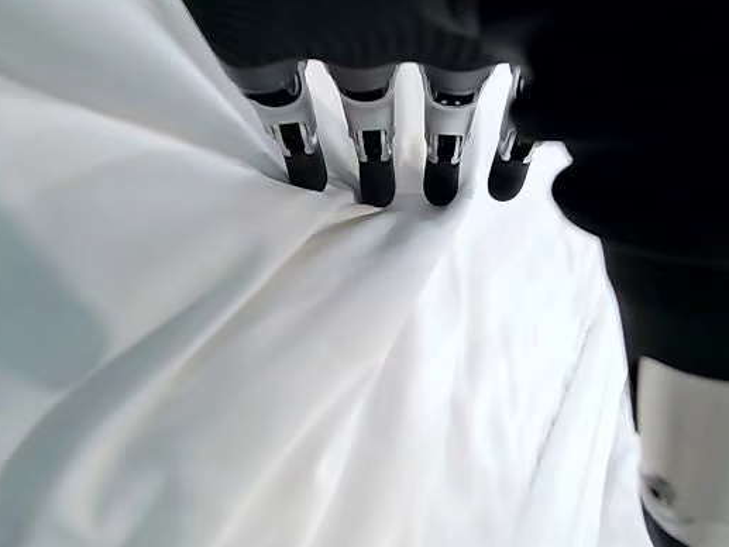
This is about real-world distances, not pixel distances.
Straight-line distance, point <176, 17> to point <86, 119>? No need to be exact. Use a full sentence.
The real-world distance between point <176, 17> and point <86, 119> is approximately 0.04m.
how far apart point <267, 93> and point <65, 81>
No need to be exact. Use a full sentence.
The 3D distance between point <267, 93> and point <65, 81> comes to 0.05m.
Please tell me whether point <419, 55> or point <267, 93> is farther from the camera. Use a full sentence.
As for point <419, 55> and point <267, 93>, the farther away is point <267, 93>.
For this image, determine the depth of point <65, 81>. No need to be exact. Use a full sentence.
From the viewpoint of this photo, point <65, 81> is 0.11m away.
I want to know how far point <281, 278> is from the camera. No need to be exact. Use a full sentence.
The z-distance from the camera to point <281, 278> is 0.14m.
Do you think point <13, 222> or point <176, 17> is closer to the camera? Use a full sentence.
In the comparison between point <13, 222> and point <176, 17>, the closer to the camera is point <13, 222>.
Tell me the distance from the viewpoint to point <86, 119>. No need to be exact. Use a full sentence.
The photo places point <86, 119> at a depth of 0.11m.
